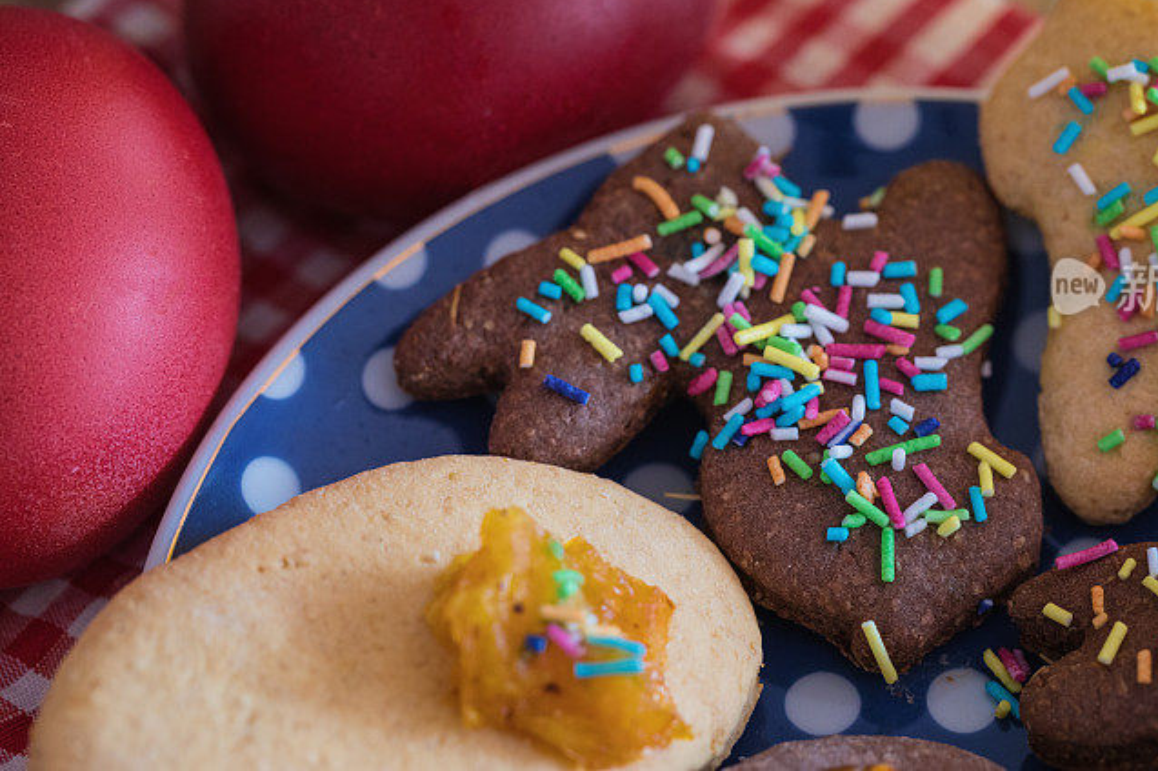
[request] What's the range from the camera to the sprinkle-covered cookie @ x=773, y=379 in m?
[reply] 0.227 meters.
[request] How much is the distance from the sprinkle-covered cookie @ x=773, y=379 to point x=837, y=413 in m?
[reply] 0.008 meters.
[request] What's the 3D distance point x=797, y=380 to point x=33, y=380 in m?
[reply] 0.073 meters.
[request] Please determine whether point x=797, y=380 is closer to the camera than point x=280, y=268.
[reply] Yes.
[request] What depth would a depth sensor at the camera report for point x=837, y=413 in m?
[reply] 0.224 meters.
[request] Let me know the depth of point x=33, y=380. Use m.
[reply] 0.214 meters.
